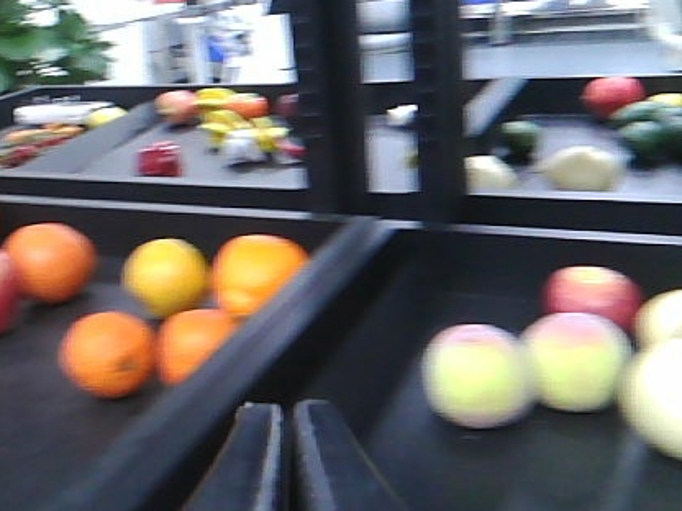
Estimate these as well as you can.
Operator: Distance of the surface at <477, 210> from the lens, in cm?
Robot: Around 91.6 centimeters
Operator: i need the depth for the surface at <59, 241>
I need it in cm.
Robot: Around 87.1 centimeters
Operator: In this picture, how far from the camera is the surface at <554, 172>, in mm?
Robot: Around 1053 millimeters
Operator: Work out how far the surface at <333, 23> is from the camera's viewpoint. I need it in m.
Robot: Around 0.866 meters
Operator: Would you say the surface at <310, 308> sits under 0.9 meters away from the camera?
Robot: Yep
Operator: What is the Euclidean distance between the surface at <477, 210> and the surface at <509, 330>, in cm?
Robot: Around 18.3 centimeters
